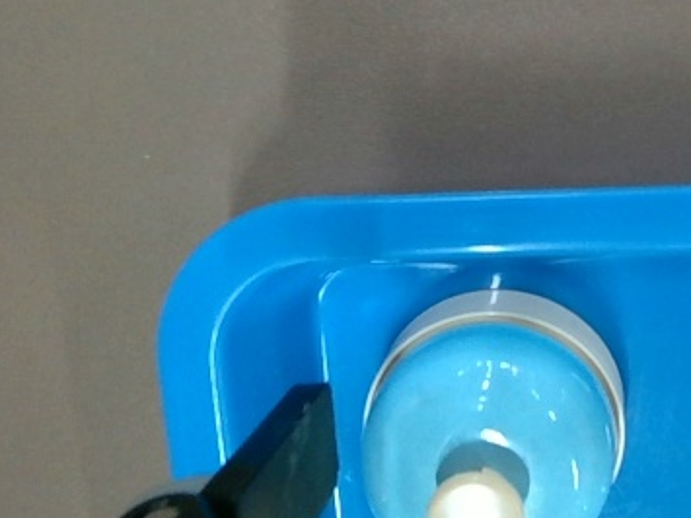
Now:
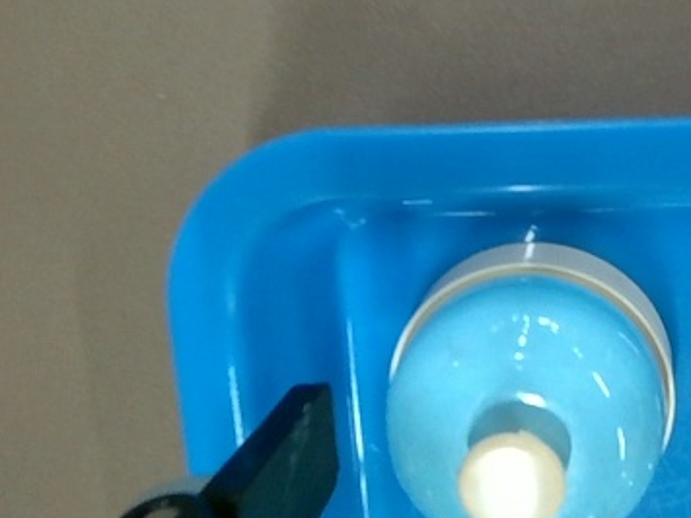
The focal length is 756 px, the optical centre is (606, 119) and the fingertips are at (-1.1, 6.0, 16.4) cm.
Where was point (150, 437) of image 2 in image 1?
[135, 474]
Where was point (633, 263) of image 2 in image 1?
[588, 309]
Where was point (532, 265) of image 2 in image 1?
[495, 314]
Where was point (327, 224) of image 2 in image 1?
[307, 277]
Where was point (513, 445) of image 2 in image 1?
[477, 482]
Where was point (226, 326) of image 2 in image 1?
[212, 373]
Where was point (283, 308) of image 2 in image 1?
[265, 354]
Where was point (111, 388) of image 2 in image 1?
[97, 423]
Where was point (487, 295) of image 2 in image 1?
[454, 341]
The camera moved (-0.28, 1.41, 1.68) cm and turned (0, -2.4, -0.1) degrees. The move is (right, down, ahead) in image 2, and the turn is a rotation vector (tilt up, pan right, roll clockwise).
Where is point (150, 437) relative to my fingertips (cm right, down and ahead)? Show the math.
Same point in image 1: (135, 474)
Lens distortion: small
Corrected for the turn = (135, 474) rotated by (0, 2.4, 0.1) degrees = (177, 464)
Parallax in x = 177 - 150 = 27 px
Pixels from centre = 177 - 606 = -429 px
Depth = (focal length * move right - pixels from centre * move ahead) / parallax = (756 * (-0.28) - (-429) * 1.68) / 27 = (-211.68 - (-720.72)) / 27 = 509.04 / 27 = 18.9 cm
Right of the camera = (x - centre x) * depth / focal length = (150 - 606) * 18.9 / 756 = -11.4 cm
Down from the camera = (y - centre y) * depth / focal length = (437 - 119) * 18.9 / 756 = 8.0 cm
Offset = (right, down, depth) - fingertips = (-11.4, 8.0, 18.9) - (-1.1, 6.0, 16.4) = (-10.3, 2.0, 2.5) cm
Is that point where the fingertips would close? no
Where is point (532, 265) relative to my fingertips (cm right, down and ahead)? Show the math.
Same point in image 1: (495, 314)
Lens distortion: small
Corrected for the turn = (495, 314) rotated by (0, 2.4, 0.1) degrees = (527, 313)
Parallax in y = 313 - 265 = 48 px
Pixels from centre = 313 - 119 = 194 px
Depth = (focal length * move down - pixels from centre * move ahead) / parallax = (756 * 1.41 - 194 * 1.68) / 48 = (1065.96 - 325.92) / 48 = 740.04 / 48 = 15.4 cm
Right of the camera = (x - centre x) * depth / focal length = (532 - 606) * 15.4 / 756 = -1.5 cm
Down from the camera = (y - centre y) * depth / focal length = (265 - 119) * 15.4 / 756 = 3.0 cm
Offset = (right, down, depth) - fingertips = (-1.5, 3.0, 15.4) - (-1.1, 6.0, 16.4) = (-0.4, -3.0, -1.0) cm
Is that point where the fingertips would close? no
